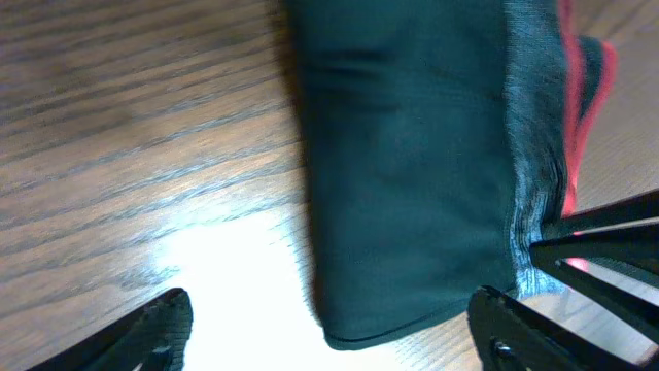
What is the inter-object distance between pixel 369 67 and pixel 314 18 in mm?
37

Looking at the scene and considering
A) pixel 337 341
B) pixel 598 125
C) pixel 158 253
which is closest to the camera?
pixel 158 253

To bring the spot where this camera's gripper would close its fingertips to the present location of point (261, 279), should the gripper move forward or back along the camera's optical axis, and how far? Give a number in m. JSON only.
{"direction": "forward", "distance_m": 0.088}

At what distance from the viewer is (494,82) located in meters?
0.214

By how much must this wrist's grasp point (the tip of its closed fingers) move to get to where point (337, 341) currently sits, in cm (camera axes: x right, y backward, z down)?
(0.4, -11.0, 6.2)

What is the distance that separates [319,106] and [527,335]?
5.38 inches

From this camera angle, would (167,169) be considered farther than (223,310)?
No

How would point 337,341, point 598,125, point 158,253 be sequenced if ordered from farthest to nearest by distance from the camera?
point 598,125 → point 337,341 → point 158,253

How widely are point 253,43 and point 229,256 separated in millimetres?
107

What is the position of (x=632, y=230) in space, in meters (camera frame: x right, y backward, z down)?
(0.133, -0.146, 0.020)

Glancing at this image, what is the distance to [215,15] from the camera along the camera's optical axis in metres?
0.150

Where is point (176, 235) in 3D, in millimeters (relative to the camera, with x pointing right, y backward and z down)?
(-75, -161, 24)

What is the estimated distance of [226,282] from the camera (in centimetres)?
17.6

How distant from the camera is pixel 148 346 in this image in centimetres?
7.4

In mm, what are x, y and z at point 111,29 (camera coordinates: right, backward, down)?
(-90, -136, -64)

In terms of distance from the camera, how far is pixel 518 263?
0.227 metres

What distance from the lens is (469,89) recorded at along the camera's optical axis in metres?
0.206

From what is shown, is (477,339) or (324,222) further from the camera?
(324,222)

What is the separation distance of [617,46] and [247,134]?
30.7 cm

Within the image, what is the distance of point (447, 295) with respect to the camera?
0.226 m

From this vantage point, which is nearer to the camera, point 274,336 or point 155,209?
point 155,209

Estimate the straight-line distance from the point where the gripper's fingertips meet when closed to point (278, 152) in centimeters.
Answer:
9.8

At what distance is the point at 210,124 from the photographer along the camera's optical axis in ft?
0.519

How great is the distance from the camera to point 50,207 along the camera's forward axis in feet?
0.457

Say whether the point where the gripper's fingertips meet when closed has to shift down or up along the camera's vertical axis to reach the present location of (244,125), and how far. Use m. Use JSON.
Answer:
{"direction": "up", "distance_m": 0.064}

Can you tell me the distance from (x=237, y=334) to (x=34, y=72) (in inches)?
5.96

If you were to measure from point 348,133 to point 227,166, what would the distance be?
0.065 metres
